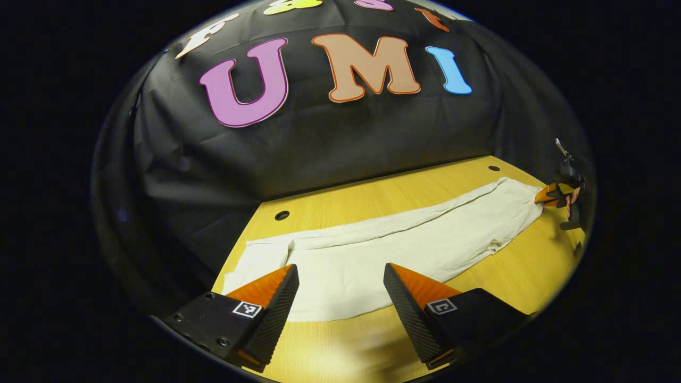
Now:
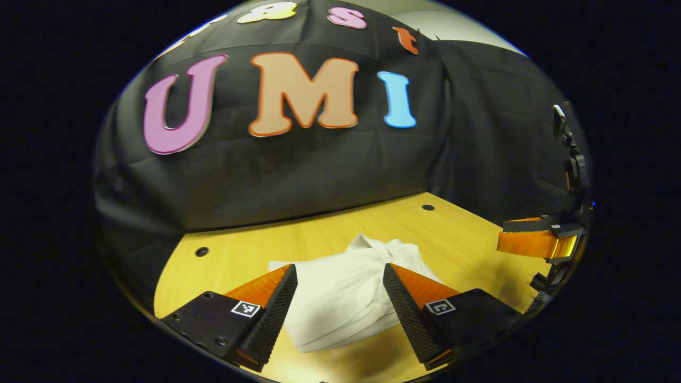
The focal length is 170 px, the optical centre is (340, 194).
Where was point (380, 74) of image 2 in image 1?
[427, 49]
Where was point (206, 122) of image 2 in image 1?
[285, 94]
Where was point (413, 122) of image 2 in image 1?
[469, 89]
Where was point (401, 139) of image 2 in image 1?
[462, 103]
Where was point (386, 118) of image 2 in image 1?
[445, 85]
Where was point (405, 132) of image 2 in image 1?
[465, 97]
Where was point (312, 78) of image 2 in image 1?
[372, 53]
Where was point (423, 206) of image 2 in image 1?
[490, 167]
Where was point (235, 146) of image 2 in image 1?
[314, 112]
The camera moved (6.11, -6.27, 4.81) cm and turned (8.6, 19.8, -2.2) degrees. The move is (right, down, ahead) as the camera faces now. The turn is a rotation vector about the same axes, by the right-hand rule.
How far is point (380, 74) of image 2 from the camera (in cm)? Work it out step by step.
In image 1: (427, 49)
Lens distortion: too large to triangulate
Estimated depth: about 46.9 cm
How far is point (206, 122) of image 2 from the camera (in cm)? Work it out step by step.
In image 1: (285, 94)
Lens distortion: too large to triangulate
Estimated depth: about 28.9 cm
